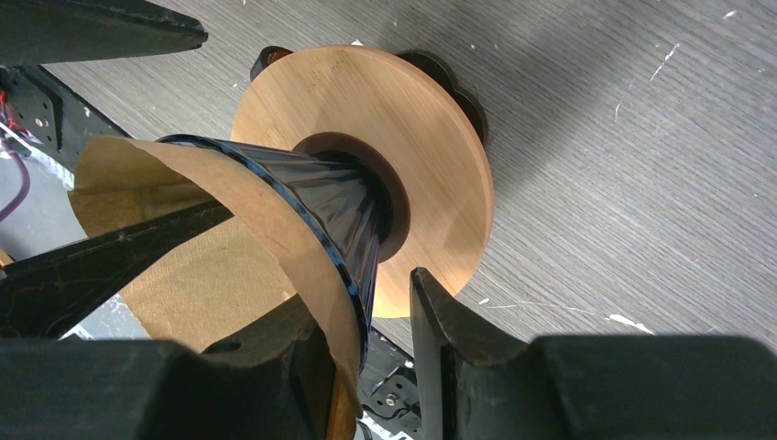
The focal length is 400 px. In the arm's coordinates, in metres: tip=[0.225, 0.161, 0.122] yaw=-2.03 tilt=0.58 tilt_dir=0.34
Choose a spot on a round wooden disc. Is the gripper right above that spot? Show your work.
Round wooden disc: at (335, 89)
Where the gripper would land: (394, 250)
Error right in the image ≈ -0.023 m
Error up in the image ≈ 0.062 m
Image right, in the arm's axes = (cos(yaw), sin(yaw)) = (cos(-2.03), sin(-2.03)) = (-0.443, -0.896)
Image up, in the arm's axes = (-sin(yaw), cos(yaw)) = (0.896, -0.443)
Move = error right * image right + error up * image up = -0.023 * (-0.443, -0.896) + 0.062 * (0.896, -0.443) = (0.066, -0.007) m
Goal = tip + move = (0.225, 0.161) + (0.066, -0.007) = (0.291, 0.154) m
Length of the move = sqrt(0.066^2 + (-0.007)^2) = 0.066 m
Lined up (within 0.02 m)? 0.066 >= 0.02, so no
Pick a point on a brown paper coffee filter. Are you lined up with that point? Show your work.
Brown paper coffee filter: at (233, 272)
Where the gripper would land: (394, 250)
Error right in the image ≈ -0.046 m
Error up in the image ≈ 0.002 m
Image right, in the arm's axes = (cos(yaw), sin(yaw)) = (cos(-2.03), sin(-2.03)) = (-0.443, -0.896)
Image up, in the arm's axes = (-sin(yaw), cos(yaw)) = (0.896, -0.443)
Move = error right * image right + error up * image up = -0.046 * (-0.443, -0.896) + 0.002 * (0.896, -0.443) = (0.022, 0.040) m
Goal = tip + move = (0.225, 0.161) + (0.022, 0.040) = (0.247, 0.201) m
Length of the move = sqrt(0.022^2 + 0.040^2) = 0.046 m
Lined up (within 0.02 m)? 0.046 >= 0.02, so no
